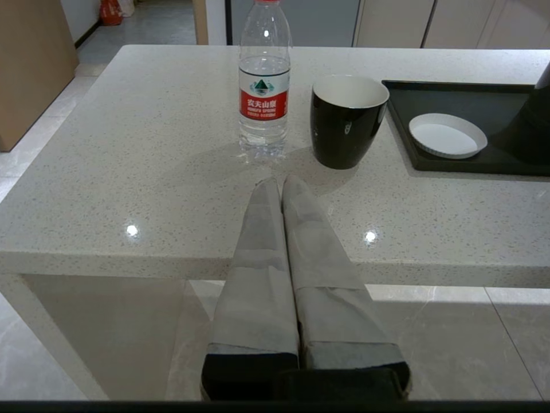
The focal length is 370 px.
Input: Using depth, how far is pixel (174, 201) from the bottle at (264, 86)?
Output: 17.2 cm
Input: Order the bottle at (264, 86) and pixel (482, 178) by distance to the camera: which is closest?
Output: the bottle at (264, 86)
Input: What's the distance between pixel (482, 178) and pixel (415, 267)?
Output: 19.6 cm
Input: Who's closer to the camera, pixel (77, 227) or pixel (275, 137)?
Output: pixel (77, 227)
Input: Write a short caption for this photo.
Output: A gripper reaches over a pale speckled countertop toward a water bottle and a dark cup.
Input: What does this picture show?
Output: It shows a gripper with two grey, wrapped fingers over a speckled white counter that holds a plastic water bottle, a black cup with a white inside, and a dark tray with a small white dish on it.
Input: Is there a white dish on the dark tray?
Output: Yes, a small round white dish is sitting on the tray.
